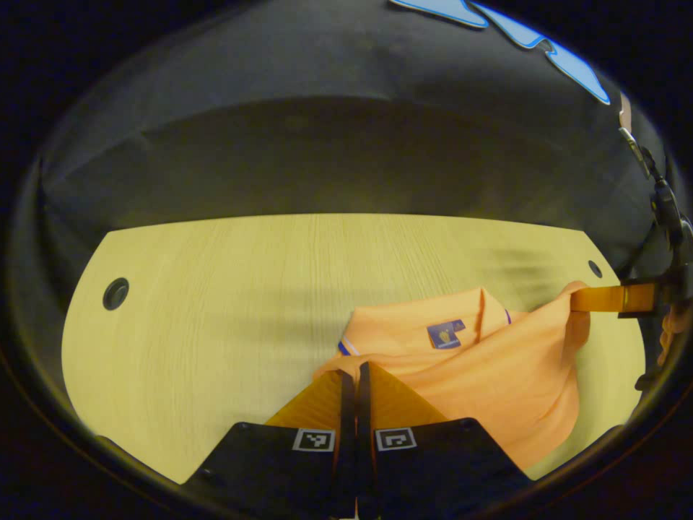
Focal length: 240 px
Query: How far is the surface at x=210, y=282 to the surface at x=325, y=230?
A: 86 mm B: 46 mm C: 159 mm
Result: C
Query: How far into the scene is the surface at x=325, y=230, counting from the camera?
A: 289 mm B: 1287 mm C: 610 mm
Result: A
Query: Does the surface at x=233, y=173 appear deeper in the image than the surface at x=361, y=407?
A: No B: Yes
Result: B
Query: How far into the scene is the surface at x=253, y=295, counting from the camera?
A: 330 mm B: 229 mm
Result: B
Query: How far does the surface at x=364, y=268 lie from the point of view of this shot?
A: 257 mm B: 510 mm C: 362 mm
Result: A
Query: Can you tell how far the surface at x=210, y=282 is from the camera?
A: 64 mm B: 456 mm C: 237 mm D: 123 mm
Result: C
